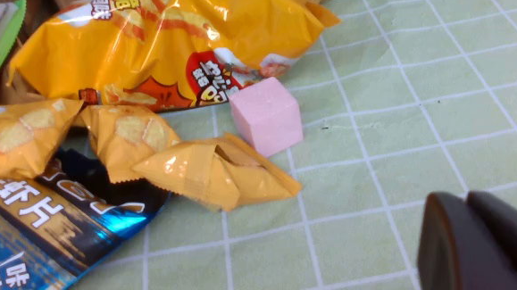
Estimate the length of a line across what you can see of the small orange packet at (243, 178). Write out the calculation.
Actual size ≈ 8.2 cm
Endpoints: (165, 150), (292, 196)
Size in pixels = √((292 − 165)² + (196 − 150)²) = 135 px
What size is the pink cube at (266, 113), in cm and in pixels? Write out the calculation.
Actual size ≈ 4.7 cm
Endpoints: (253, 85), (282, 149)
Size in pixels = √((282 − 253)² + (149 − 85)²) = 70 px
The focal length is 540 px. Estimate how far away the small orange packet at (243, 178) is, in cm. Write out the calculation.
Distance = focal length × actual size / size in pixels = 540 × 8.2 / 135 = 32.8 cm
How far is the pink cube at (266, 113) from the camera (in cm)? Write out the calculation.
Distance = focal length × actual size / size in pixels = 540 × 4.7 / 70 = 36.3 cm
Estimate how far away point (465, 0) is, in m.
0.445
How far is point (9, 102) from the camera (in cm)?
37.3
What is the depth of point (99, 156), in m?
0.334
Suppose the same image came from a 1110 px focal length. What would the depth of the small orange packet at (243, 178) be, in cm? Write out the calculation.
Distance = focal length × actual size / size in pixels = 1110 × 8.2 / 135 = 67.4 cm
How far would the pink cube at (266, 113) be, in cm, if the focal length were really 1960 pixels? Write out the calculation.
Distance = focal length × actual size / size in pixels = 1960 × 4.7 / 70 = 131.6 cm
